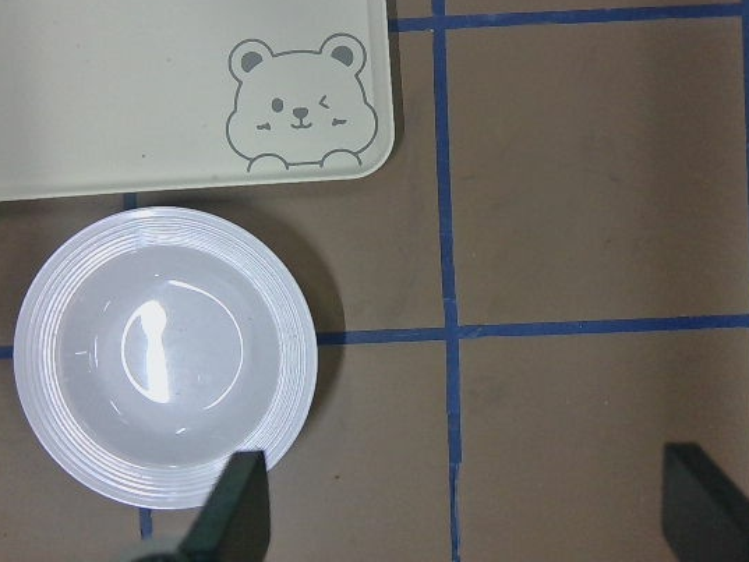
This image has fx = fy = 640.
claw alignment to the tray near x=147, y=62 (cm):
left 21.6 and up 15.3
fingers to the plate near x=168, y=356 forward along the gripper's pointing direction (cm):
33.4
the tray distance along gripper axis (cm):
34.8
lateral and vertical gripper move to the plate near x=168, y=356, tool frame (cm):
left 20.2 and down 7.3
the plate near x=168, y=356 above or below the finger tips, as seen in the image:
above
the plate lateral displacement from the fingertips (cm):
left 20.2
